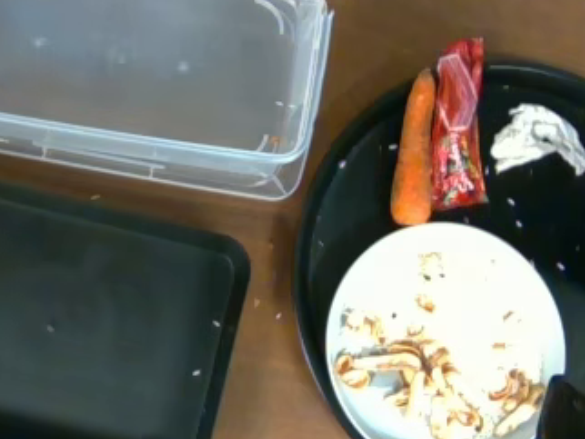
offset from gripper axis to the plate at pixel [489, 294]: 18.1 cm to the right; 19.7 cm down.
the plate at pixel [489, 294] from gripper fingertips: 41.3 cm.
